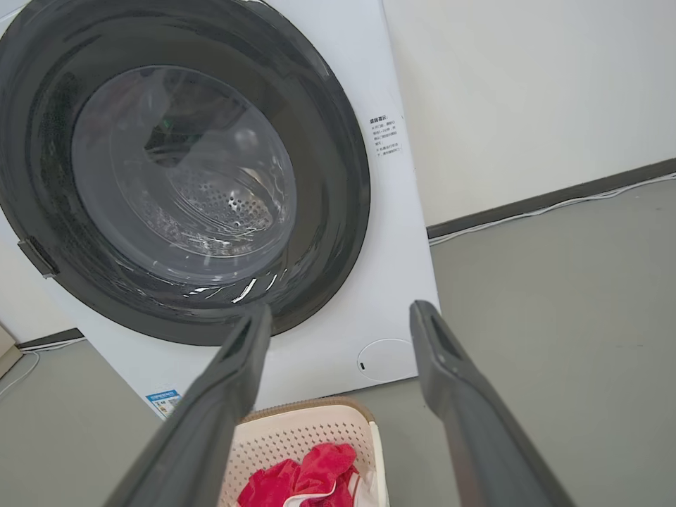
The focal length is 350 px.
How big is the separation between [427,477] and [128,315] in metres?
0.510

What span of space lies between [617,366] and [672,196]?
515 mm

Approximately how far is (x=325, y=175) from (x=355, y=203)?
0.051 m

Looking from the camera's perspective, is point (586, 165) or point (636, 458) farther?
point (586, 165)

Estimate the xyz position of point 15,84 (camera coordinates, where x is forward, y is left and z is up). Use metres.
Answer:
(0.386, 0.370, 0.194)

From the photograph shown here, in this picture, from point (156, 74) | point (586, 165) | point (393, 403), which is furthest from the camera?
point (586, 165)

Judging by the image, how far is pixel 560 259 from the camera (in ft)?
2.471

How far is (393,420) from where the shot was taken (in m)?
0.600

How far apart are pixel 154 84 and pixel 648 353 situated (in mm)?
799

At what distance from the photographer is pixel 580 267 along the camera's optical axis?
0.718m

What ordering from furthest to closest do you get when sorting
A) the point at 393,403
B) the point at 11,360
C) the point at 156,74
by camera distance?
the point at 11,360 > the point at 393,403 > the point at 156,74

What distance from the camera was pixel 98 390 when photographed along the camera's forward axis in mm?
930

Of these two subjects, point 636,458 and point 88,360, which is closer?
point 636,458

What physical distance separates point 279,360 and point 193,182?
327 mm

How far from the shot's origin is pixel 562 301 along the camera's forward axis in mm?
668

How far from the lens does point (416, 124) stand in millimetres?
821

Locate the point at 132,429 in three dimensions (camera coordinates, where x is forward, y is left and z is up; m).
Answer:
(0.771, 0.456, -0.393)

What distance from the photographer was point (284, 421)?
1.776 feet

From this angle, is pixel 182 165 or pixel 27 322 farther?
pixel 27 322

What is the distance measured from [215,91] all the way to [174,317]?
336mm

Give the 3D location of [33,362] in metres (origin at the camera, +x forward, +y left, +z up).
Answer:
(1.185, 1.055, -0.378)

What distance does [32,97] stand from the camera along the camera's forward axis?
0.401 meters

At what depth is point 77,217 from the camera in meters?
0.494
